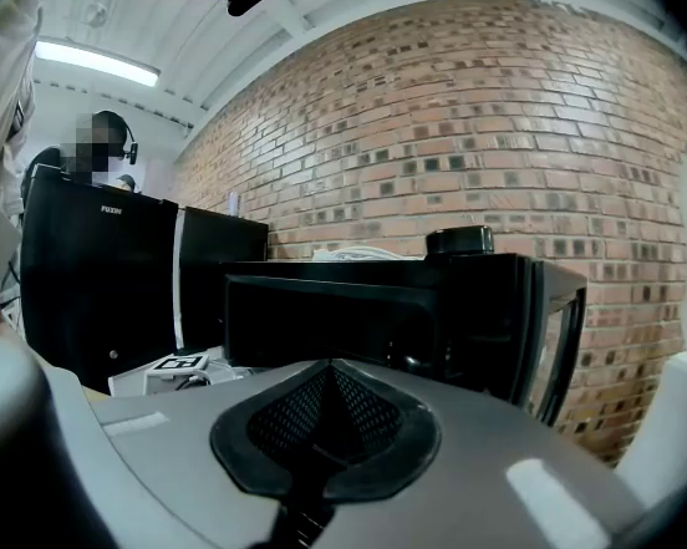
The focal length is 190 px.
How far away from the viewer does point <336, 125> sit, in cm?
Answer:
Looks like 62.2cm.
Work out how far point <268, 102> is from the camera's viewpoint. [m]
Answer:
Its depth is about 0.831m.
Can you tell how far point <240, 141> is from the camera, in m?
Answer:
Close to 0.941m.
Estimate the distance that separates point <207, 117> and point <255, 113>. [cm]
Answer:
They're about 118.6cm apart.
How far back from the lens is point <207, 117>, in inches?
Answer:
52.3in.
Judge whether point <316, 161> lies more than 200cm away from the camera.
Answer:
no
